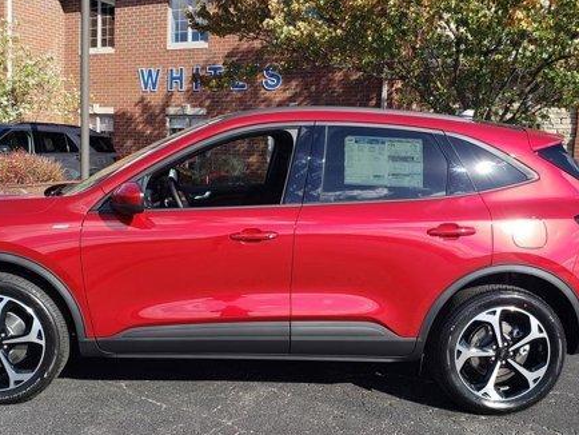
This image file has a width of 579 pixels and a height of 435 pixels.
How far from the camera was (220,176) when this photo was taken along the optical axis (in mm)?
4848

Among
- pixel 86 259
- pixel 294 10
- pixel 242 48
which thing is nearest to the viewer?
pixel 86 259

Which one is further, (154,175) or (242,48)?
(242,48)

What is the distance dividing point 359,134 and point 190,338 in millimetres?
1474

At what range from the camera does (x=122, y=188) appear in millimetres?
3490

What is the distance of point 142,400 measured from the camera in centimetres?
376

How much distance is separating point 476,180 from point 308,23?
19.0 feet

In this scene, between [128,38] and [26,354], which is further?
[128,38]

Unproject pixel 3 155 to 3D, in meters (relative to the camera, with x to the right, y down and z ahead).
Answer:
(-4.23, -0.92, 9.60)

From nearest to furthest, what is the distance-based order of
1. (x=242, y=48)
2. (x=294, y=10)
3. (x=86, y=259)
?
(x=86, y=259), (x=294, y=10), (x=242, y=48)

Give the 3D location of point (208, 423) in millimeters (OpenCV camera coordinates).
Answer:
(-430, 1100, 3505)

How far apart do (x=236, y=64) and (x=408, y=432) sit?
9.30 meters

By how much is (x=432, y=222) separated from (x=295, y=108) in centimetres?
101

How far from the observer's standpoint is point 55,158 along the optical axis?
427 inches

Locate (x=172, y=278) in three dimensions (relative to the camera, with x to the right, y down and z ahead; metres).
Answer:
(-0.63, 0.33, 3.55)

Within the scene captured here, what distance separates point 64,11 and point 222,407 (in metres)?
17.4

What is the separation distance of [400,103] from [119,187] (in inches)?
335

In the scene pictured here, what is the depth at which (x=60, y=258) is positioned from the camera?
3.51 metres

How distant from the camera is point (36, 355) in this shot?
3.63 meters

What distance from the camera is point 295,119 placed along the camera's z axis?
3.79 metres

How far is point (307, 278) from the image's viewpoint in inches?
141

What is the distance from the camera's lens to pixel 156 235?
3537mm

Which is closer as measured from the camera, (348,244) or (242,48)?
(348,244)
